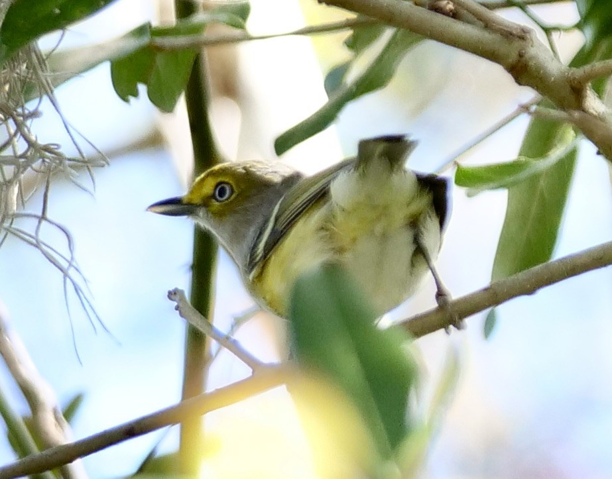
From where this photo was taken, how far away is the thin twig @ 248,38?
About 32.6 cm.
From where this photo was taken, how far away is the small songbird?
About 40.3 cm.
From where this photo was taken, how far away is the surface at 196,295?
About 36.9 cm.
From where this photo was taken, how far away is the surface at 502,181?
About 30.2 cm.
